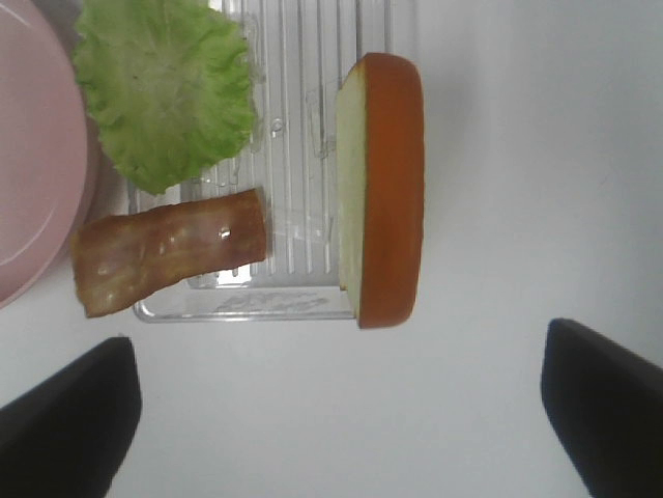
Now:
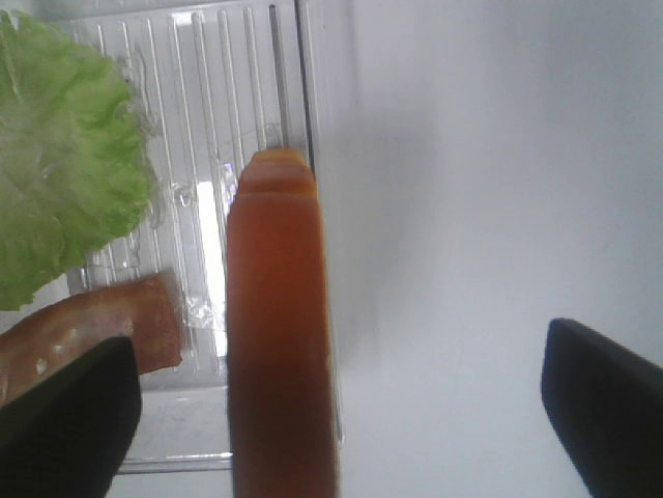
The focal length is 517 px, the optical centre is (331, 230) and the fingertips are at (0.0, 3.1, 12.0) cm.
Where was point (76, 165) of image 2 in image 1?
[201, 98]
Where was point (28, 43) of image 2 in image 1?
[179, 3]
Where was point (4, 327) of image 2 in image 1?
[145, 207]
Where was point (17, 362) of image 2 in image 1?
[150, 237]
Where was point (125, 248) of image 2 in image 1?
[229, 169]
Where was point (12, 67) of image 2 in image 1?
[167, 20]
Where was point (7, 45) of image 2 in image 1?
[166, 3]
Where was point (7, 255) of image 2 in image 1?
[153, 154]
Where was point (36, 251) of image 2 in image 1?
[169, 158]
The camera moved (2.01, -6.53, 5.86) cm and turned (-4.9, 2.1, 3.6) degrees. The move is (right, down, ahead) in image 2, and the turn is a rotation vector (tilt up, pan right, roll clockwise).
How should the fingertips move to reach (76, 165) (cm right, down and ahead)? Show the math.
In image 1: (201, 98)
Lens distortion: small
Without the rotation = (201, 98) rotated by (4.9, -2.1, -3.6) degrees = (167, 58)
Disparity in y = 58 - 165 = -107 px
Pixels from centre = 58 - 230 = -172 px
Depth = (focal length * move down - pixels from centre * move ahead) / disparity = (517 * (-6.53) - (-172) * 5.86) / (-107) = (-3376.01 - (-1007.92)) / (-107) = -2368.09 / (-107) = 22.1 cm
Right of the camera = (x - centre x) * depth / focal length = (76 - 331) * 22.1 / 517 = -10.9 cm
Down from the camera = (y - centre y) * depth / focal length = (165 - 230) * 22.1 / 517 = -2.8 cm
Offset = (right, down, depth) - fingertips = (-10.9, -2.8, 22.1) - (0.0, 3.1, 12.0) = (-10.9, -5.9, 10.1) cm
Between the fingers? no
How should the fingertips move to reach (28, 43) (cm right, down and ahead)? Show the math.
In image 1: (179, 3)
Lens distortion: small
Without the rotation = (179, 3) rotated by (4.9, -2.1, -3.6) degrees = (135, -44)
Disparity in x = 135 - 28 = 107 px
Pixels from centre = 135 - 331 = -196 px
Depth = (focal length * move right - pixels from centre * move ahead) / disparity = (517 * 2.01 - (-196) * 5.86) / 107 = (1039.17 - (-1148.56)) / 107 = 2187.73 / 107 = 20.4 cm
Right of the camera: about -11.8 cm
Down from the camera: about -7.3 cm
Offset = (right, down, depth) - fingertips = (-11.8, -7.3, 20.4) - (0.0, 3.1, 12.0) = (-11.8, -10.4, 8.4) cm
Between the fingers? no
